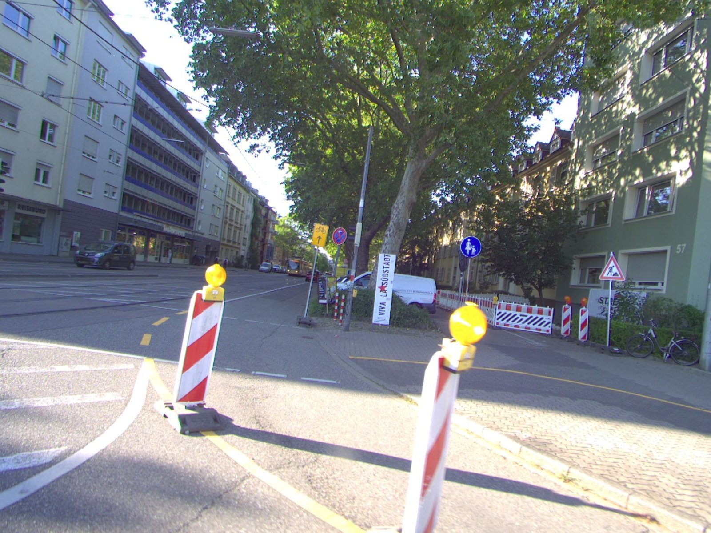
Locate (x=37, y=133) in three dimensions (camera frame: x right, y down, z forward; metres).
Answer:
(-20.32, -8.15, 29.49)

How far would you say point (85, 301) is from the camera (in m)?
11.8

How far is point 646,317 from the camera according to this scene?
14.2m

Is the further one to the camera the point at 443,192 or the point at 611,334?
the point at 443,192

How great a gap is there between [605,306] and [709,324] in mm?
6446

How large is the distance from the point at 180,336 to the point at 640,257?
18.1 meters

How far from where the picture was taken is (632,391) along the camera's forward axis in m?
8.03

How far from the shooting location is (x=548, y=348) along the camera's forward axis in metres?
13.3

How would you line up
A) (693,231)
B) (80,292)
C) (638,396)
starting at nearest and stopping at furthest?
(638,396) → (80,292) → (693,231)

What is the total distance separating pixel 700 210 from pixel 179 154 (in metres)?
49.9

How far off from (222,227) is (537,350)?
2552 inches

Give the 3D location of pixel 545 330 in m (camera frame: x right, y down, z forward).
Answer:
(7.32, 2.38, 16.42)

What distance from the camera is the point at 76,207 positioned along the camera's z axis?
3368 centimetres

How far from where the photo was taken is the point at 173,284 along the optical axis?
22.1 meters

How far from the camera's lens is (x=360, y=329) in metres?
13.3

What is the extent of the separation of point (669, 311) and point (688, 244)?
358 centimetres

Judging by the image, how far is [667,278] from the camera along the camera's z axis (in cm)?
1573

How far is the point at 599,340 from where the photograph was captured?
1408cm

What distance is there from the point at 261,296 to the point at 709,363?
17768 mm

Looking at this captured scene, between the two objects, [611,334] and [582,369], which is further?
[611,334]

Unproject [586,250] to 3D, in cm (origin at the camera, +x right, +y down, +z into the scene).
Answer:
(1175, -80, 2172)

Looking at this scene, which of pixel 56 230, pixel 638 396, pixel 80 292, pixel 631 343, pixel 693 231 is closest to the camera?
pixel 638 396
